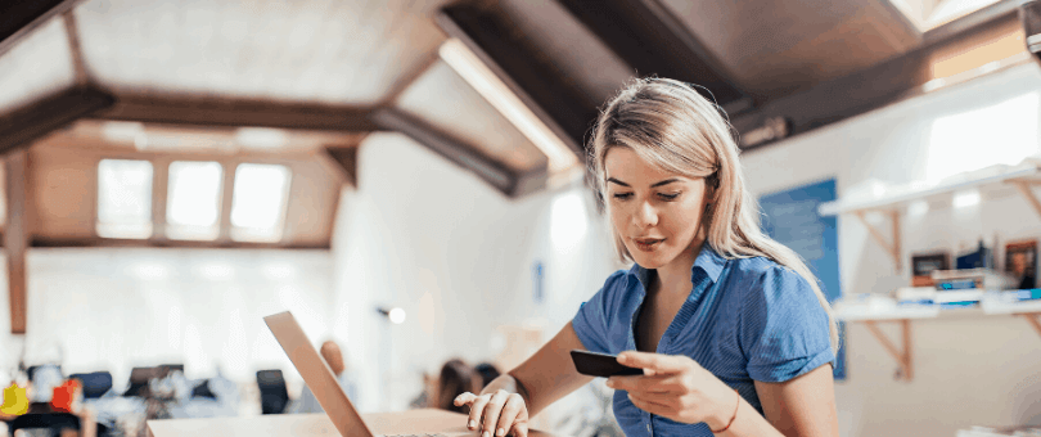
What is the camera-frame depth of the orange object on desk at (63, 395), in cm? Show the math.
Edges: (71, 378), (58, 411)
Actual size across the line of sight ≈ 29.4 cm
Size in the image = √((71 − 58)² + (411 − 378)²) = 35 px
Focal length ≈ 810 px
Distance from the camera = focal length × actual size / size in the image = 810 × 29.4 / 35 = 680.4 cm
